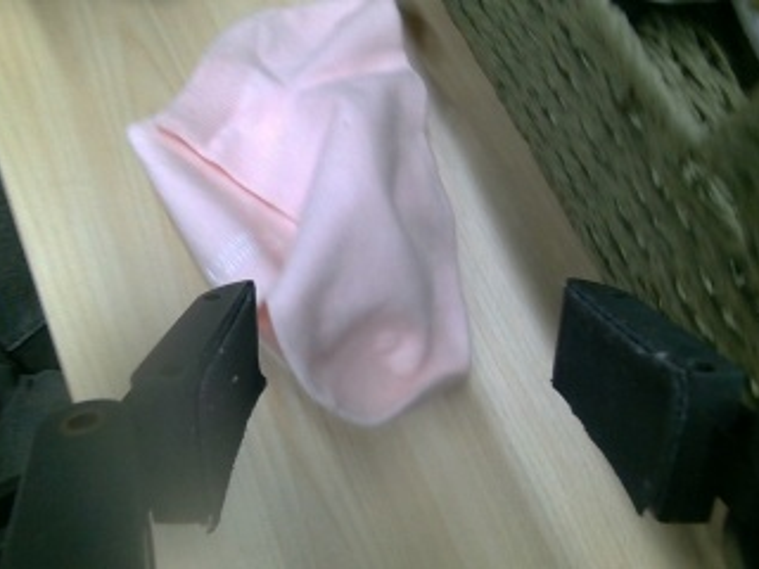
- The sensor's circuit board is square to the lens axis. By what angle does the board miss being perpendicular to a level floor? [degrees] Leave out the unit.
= 79
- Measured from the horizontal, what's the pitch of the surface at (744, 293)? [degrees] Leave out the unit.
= 87
